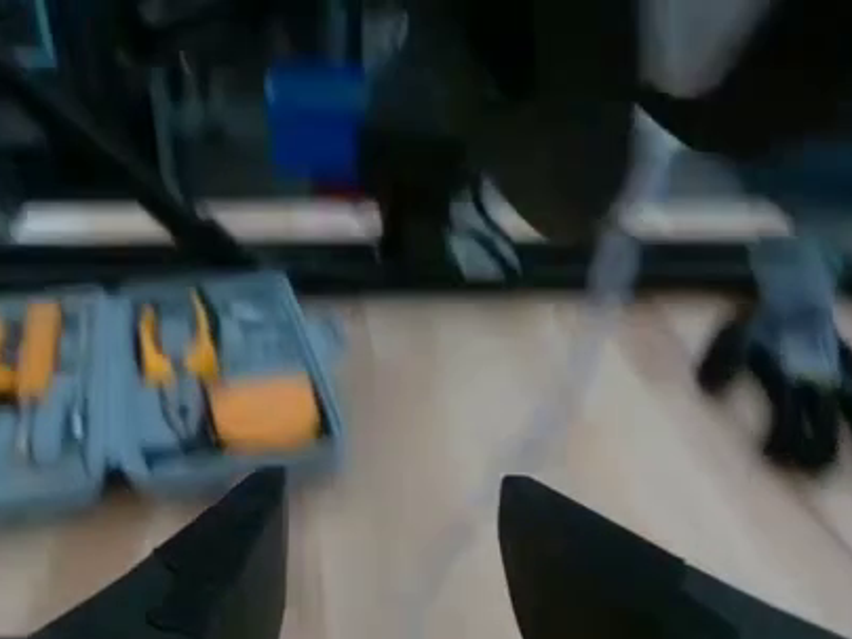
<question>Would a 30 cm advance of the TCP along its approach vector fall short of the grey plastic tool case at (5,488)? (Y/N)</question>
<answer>N</answer>
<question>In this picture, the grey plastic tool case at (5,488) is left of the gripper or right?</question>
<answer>left</answer>
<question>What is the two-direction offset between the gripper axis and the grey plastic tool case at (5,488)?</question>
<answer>left by 17.2 cm, then down by 10.9 cm</answer>
